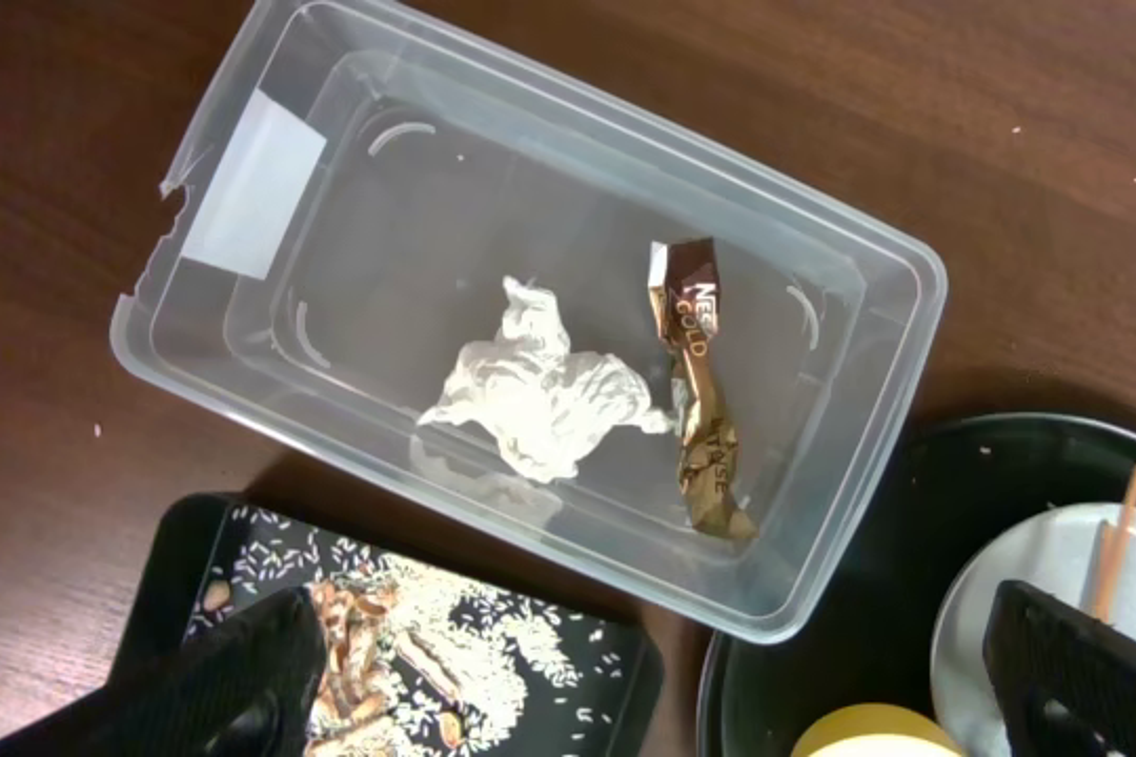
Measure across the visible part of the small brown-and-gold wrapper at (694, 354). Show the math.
Real size ≈ 15.2 cm
Opposite edges: (678, 245), (721, 536)
Size in the image = √((721 − 678)² + (536 − 245)²) = 294 px
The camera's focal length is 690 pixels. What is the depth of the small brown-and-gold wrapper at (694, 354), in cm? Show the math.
Depth = focal length × real size / size in the image = 690 × 15.2 / 294 = 35.7 cm
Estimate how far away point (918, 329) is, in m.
0.295
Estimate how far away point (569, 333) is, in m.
0.384
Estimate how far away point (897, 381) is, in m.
0.296
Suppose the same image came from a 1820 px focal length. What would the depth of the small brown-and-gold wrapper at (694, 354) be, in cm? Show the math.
Depth = focal length × real size / size in the image = 1820 × 15.2 / 294 = 94.1 cm
